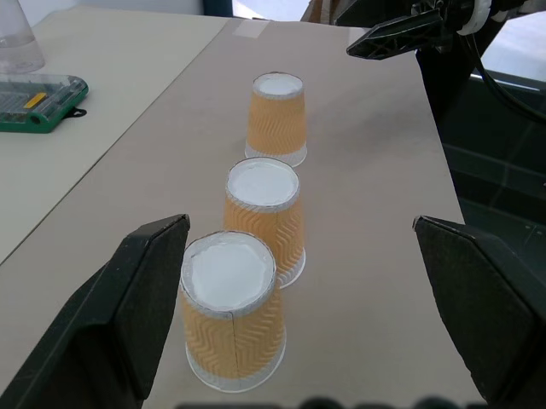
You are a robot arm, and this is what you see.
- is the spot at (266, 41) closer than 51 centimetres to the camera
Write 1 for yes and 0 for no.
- 0
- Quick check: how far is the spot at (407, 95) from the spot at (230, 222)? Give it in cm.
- 40.0 centimetres
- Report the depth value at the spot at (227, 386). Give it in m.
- 0.206 metres
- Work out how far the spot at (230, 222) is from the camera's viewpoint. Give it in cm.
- 23.2 centimetres
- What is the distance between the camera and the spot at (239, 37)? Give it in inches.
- 26.6 inches
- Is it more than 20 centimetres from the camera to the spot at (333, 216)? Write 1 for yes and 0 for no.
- 1
